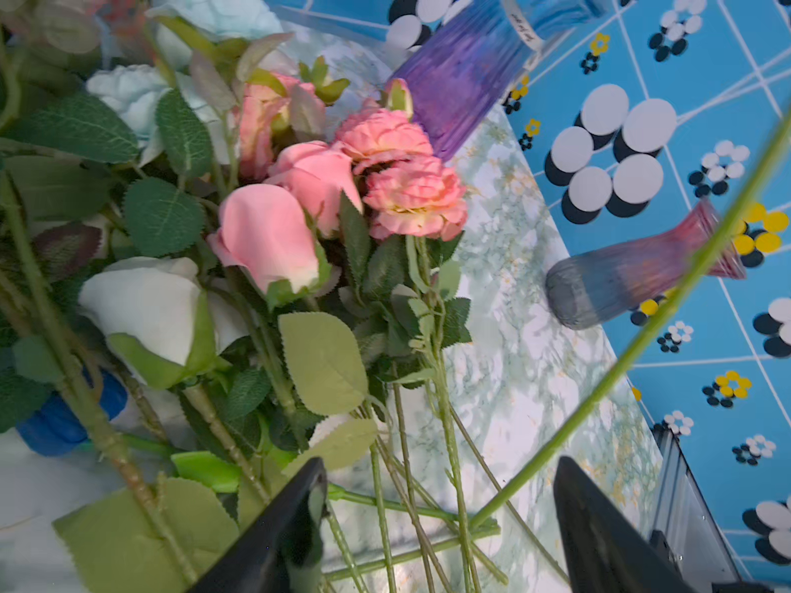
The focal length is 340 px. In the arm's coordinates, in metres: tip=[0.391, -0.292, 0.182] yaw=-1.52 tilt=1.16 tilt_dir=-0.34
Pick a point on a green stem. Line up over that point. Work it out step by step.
Green stem: pixel (483, 533)
Going straight down, the gripper lands at: (252, 489)
Error right in the image ≈ 0.195 m
Error up in the image ≈ -0.029 m
Image right, in the arm's axes = (cos(yaw), sin(yaw)) = (cos(-1.52), sin(-1.52)) = (0.051, -0.999)
Image up, in the arm's axes = (-sin(yaw), cos(yaw)) = (0.999, 0.051)
Move = error right × image right + error up × image up = 0.195 × (0.051, -0.999) + (-0.029) × (0.999, 0.051) = (-0.019, -0.196) m
Target = tip + move = (0.391, -0.292) + (-0.019, -0.196) = (0.372, -0.488) m
Distance to move = √((-0.019)² + (-0.196)²) = 0.197 m
Already lined up (within 0.02 m)? 0.197 ≥ 0.02, so no
